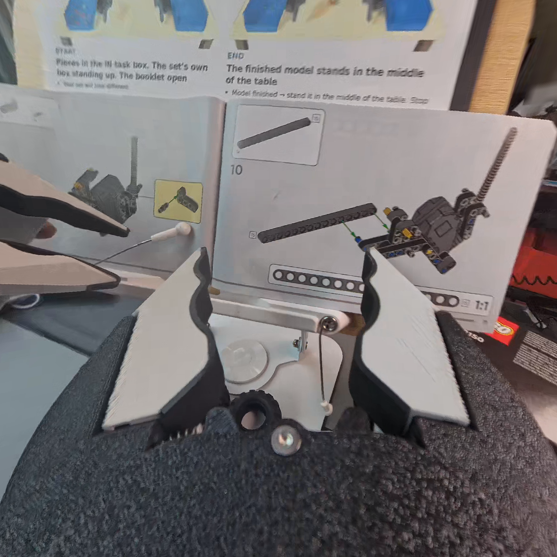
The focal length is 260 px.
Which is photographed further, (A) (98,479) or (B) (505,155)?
(B) (505,155)

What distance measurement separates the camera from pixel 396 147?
144 millimetres

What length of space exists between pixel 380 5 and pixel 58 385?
452 mm

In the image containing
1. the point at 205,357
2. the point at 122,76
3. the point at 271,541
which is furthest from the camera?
the point at 122,76

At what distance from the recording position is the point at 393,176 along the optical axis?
0.486 ft

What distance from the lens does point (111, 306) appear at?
1.380ft

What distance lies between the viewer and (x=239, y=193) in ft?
0.562

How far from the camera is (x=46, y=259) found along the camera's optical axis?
0.440ft

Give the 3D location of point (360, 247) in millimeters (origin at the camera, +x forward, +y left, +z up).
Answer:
(161, -52, 20)

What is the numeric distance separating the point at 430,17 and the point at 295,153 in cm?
9.8

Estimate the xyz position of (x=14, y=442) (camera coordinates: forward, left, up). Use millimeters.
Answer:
(271, 258, -161)

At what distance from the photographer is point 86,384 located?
0.069 metres

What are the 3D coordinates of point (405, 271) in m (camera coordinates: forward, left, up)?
(0.159, -0.080, 0.005)

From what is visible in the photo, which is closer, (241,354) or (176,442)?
(176,442)

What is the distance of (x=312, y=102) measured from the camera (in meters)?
0.147

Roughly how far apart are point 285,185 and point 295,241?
3.5cm

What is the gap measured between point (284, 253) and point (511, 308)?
1696 mm

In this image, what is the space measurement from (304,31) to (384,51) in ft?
0.152

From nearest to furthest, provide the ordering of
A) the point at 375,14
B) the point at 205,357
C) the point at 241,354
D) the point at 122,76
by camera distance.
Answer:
the point at 205,357, the point at 375,14, the point at 122,76, the point at 241,354

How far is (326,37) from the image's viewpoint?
143 millimetres

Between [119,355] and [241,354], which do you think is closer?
[119,355]

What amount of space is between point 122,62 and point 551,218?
7.483 ft

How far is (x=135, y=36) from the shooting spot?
0.589 ft
